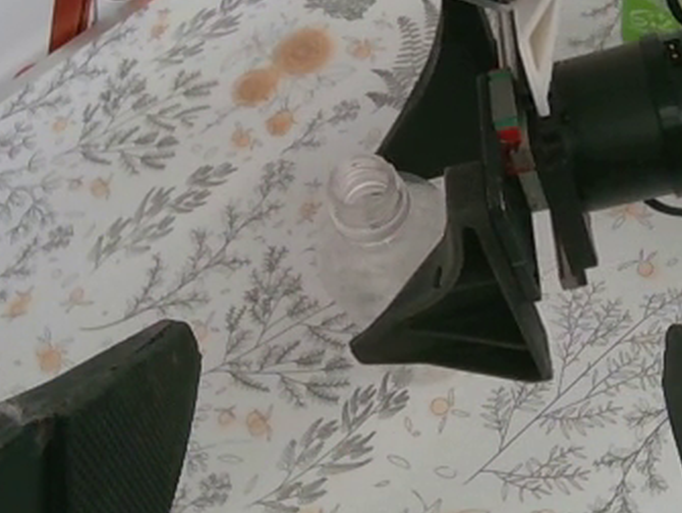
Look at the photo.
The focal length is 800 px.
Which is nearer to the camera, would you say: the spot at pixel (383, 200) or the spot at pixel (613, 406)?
the spot at pixel (383, 200)
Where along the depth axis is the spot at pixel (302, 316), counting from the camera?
18.1 inches
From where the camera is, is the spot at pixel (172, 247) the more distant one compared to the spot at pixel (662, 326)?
yes
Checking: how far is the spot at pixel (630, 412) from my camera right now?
15.3 inches
